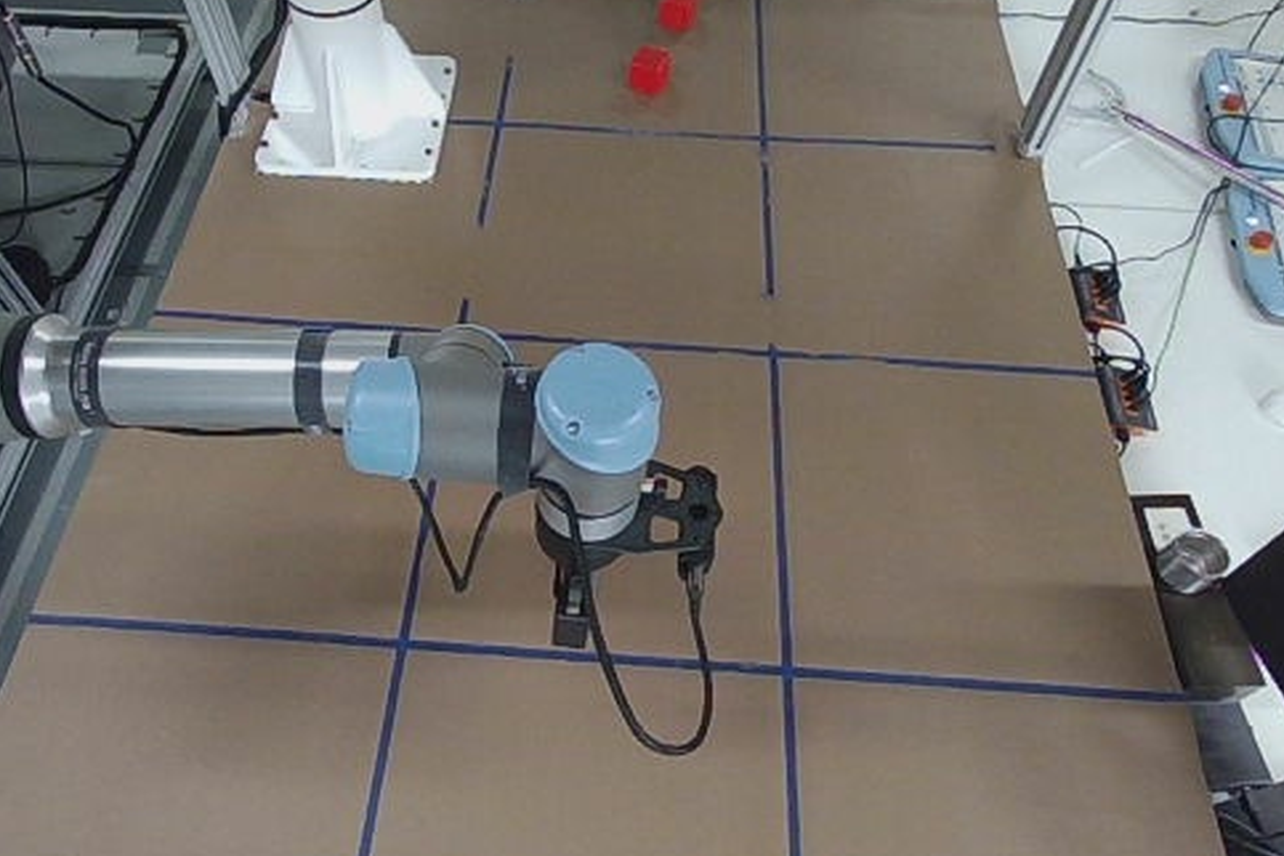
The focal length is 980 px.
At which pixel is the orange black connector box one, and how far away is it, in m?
(1096, 285), 1.385 m
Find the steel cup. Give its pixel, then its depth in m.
(1192, 562), 1.089 m
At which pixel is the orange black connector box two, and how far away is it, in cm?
(1123, 378), 129.8 cm
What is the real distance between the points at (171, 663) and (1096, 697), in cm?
94.4
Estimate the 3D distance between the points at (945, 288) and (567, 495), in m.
0.851
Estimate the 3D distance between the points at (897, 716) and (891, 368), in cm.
43.5
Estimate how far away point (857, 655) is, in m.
1.018
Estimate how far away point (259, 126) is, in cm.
145.9
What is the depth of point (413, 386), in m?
0.600
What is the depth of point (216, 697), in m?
0.993
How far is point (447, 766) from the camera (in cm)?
95.5
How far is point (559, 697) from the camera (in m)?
0.995
